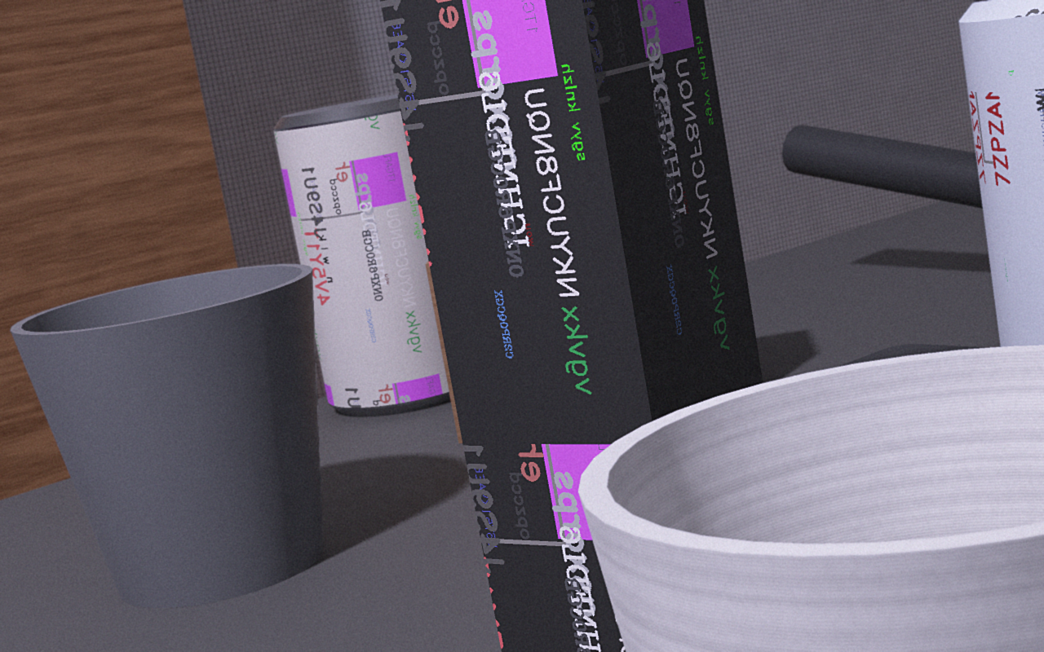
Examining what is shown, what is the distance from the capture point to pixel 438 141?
1.010ft

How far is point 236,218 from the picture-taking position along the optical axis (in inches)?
118.71

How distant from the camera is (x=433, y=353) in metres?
0.678

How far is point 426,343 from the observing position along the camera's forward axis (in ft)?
2.218

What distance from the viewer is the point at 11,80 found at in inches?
66.26

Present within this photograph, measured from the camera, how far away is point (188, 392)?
46.4cm

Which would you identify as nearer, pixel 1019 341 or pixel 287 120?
pixel 1019 341

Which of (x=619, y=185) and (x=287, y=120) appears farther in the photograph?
(x=287, y=120)

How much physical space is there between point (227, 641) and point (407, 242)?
0.825ft

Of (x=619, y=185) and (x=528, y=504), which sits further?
(x=528, y=504)

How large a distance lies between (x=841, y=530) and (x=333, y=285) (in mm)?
479

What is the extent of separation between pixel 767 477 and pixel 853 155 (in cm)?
54.9

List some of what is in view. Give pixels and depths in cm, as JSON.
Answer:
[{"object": "cup", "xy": [189, 428], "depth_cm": 46.7}]

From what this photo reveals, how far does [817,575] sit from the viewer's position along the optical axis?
0.147m

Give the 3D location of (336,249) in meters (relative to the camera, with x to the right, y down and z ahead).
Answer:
(-0.072, -0.030, 0.670)

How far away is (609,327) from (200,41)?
9.080 feet

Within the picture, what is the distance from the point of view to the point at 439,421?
65.6 cm

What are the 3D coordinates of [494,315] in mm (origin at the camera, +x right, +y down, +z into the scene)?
(-5, -2, 310)
